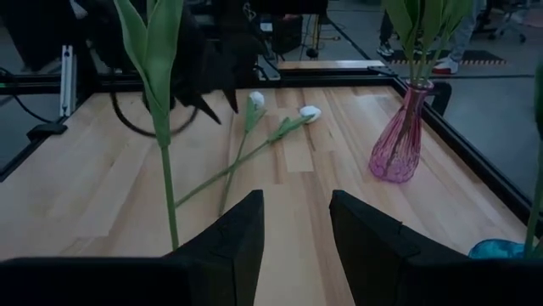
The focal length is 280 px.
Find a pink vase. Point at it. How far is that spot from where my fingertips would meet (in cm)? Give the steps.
Where the fingertips would meet: at (301, 201), depth ≈ 10.9 cm
Pink vase: at (394, 157), depth ≈ 39.4 cm
Ahead = object depth - fingertip depth = 39.4 - 10.9 = 28.5 cm
Right of the fingertips ≈ 16.2 cm
Down from the fingertips ≈ -1.3 cm
Straight-line distance = sqrt(ahead^2 + right^2 + down^2) = sqrt(28.5^2 + 16.2^2 + (-1.3)^2) = 32.8 cm
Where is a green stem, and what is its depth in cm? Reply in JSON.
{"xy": [231, 174], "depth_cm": 42.0}
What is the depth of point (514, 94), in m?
2.491
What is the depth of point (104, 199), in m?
0.377
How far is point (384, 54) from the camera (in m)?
3.298
